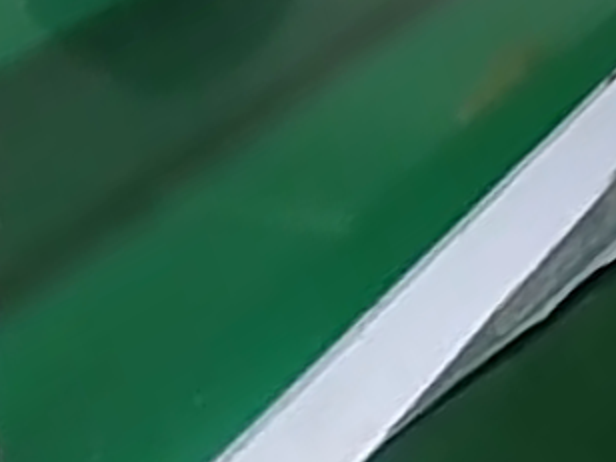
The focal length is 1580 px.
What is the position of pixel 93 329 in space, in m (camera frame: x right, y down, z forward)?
(-0.154, 0.071, 1.156)

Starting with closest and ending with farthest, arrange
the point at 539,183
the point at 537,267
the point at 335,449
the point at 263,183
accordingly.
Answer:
the point at 335,449 → the point at 537,267 → the point at 539,183 → the point at 263,183

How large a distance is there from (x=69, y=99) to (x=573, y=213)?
589mm

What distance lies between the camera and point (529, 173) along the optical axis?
2.116 ft

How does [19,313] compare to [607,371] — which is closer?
[607,371]

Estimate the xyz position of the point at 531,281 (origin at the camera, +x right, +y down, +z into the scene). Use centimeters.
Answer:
(8.1, 1.8, 57.0)

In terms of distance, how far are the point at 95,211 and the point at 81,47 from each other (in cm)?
11.5

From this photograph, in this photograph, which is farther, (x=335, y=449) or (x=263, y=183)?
(x=263, y=183)

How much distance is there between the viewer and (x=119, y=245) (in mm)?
1133

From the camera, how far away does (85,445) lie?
1.15 m

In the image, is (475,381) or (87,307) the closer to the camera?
(475,381)

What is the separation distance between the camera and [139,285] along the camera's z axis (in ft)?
3.73

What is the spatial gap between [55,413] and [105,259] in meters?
0.12

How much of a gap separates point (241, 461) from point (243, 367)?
60.5 cm

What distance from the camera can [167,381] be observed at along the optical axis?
44.68 inches

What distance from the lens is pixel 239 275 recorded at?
109.8 centimetres

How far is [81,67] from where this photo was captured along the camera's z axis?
1117 mm

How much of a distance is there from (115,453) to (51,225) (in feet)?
0.56

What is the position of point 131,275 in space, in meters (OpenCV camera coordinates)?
(-0.125, 0.031, 1.137)

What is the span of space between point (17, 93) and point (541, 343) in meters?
0.68

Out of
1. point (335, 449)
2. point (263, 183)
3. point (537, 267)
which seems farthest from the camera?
point (263, 183)

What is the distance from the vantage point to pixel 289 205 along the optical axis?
106.1 centimetres

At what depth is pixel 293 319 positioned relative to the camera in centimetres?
108.4
